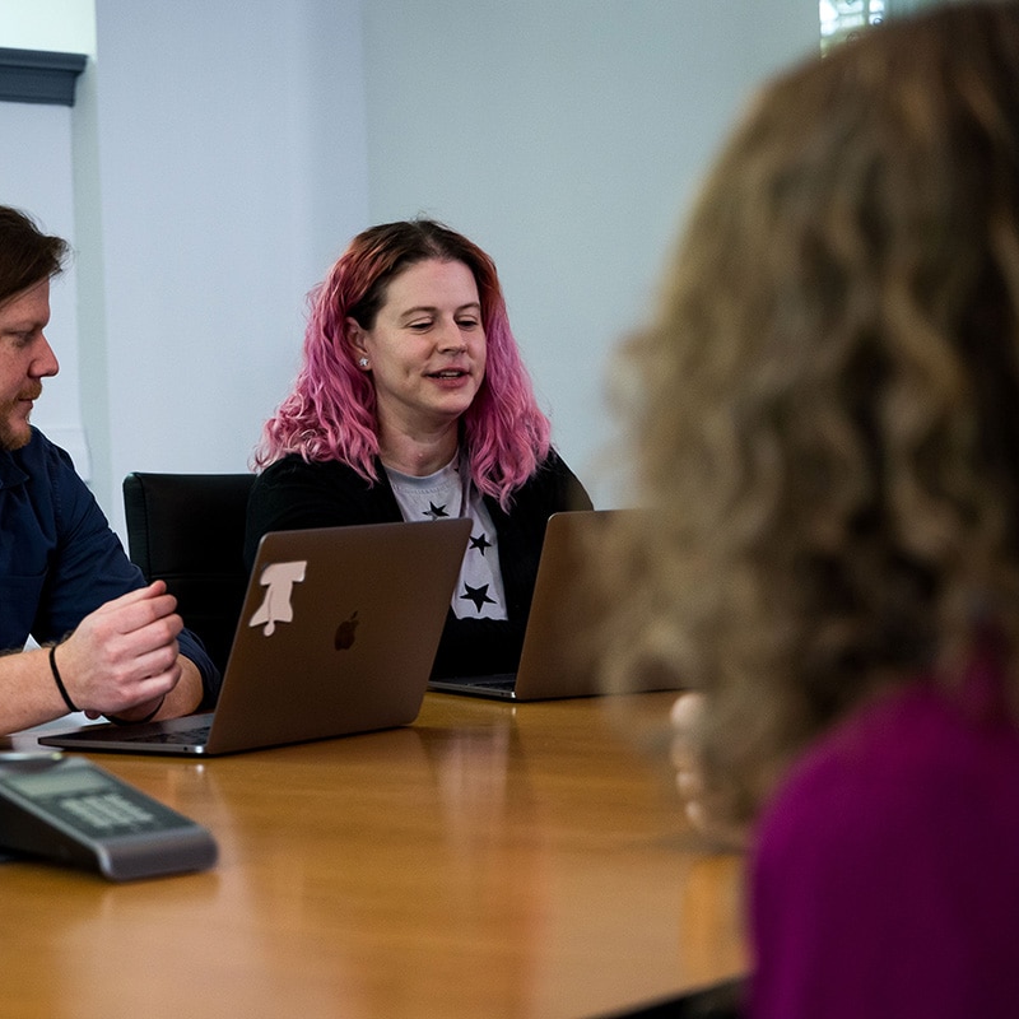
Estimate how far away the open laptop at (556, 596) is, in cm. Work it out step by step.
Opposite edges: (430, 683), (676, 683)
True size ≈ 24.3 cm
Size in pixels = 676 - 430 = 246 px
Focal length ≈ 3420 px
Depth = focal length × true size / size in pixels = 3420 × 24.3 / 246 = 337.8 cm
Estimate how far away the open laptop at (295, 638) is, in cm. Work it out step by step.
Opposite edges: (38, 741), (420, 708)
True size ≈ 35.3 cm
Size in pixels = √((420 - 38)² + (741 - 708)²) = 383 px
Depth = focal length × true size / size in pixels = 3420 × 35.3 / 383 = 315.2 cm
